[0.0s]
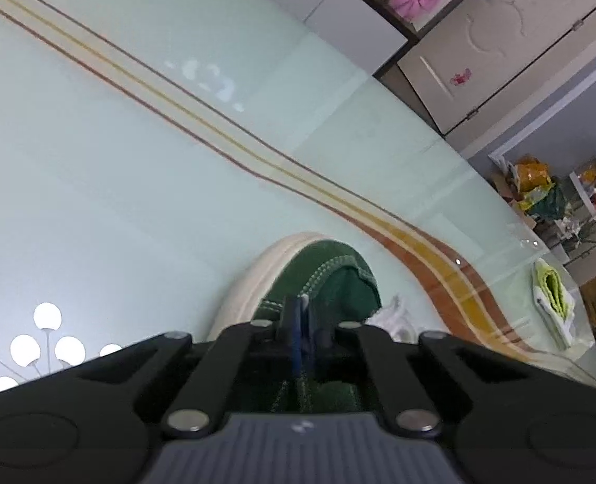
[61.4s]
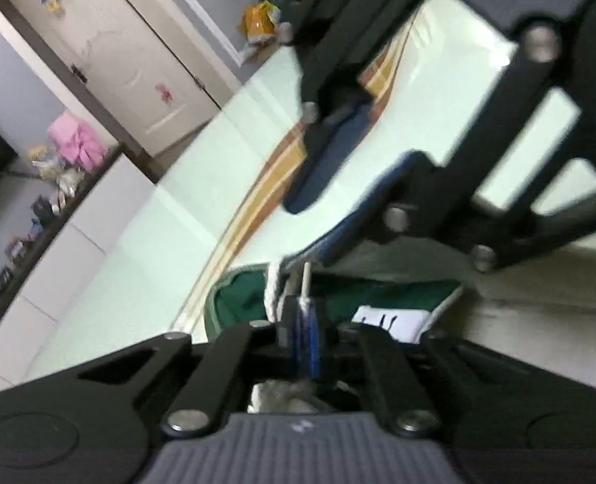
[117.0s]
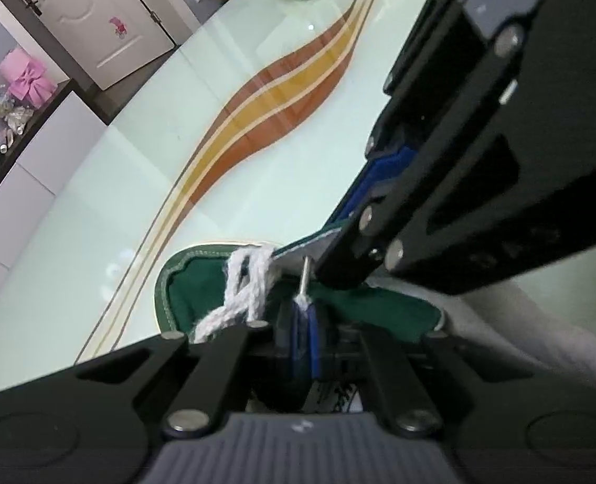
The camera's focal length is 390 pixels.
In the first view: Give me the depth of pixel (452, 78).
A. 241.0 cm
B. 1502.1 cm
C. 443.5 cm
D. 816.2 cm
A
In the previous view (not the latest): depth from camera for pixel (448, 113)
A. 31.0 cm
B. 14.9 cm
A
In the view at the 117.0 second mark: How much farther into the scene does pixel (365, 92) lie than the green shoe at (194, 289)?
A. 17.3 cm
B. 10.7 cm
B
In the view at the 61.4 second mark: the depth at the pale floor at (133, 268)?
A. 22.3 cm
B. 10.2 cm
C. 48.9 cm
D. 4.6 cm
C
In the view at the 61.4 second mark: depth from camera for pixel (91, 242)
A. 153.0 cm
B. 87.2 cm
A
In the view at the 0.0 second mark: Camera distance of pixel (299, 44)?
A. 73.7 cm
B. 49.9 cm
B
